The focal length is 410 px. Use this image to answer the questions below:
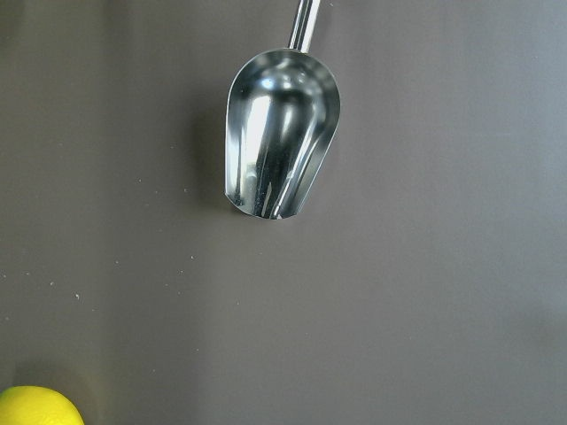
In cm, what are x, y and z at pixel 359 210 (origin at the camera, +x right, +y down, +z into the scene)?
(7.0, -0.1, 38.4)

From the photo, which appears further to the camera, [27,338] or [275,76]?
[27,338]

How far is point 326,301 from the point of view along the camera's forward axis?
15.05 inches

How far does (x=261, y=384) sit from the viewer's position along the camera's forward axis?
380 millimetres

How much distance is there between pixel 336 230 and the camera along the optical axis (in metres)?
0.38

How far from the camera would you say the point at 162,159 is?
0.39m

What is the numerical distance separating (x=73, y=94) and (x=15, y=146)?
0.07 m

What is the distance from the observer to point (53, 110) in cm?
38.7

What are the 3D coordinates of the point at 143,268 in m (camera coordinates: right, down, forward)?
(-0.131, 0.054, 0.383)

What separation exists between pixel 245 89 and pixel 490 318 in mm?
306

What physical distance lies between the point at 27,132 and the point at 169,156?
0.14m

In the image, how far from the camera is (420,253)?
0.38 metres

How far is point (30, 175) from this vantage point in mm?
385

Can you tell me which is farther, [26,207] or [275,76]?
[26,207]

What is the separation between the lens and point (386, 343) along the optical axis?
381mm

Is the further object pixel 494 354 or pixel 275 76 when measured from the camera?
pixel 494 354

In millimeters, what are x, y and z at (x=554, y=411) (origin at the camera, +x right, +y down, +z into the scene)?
(251, 187, 379)

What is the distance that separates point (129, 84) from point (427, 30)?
28.7 centimetres

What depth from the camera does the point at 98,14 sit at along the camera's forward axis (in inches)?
15.30

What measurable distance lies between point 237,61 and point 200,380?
0.30 meters

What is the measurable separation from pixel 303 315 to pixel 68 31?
13.75 inches
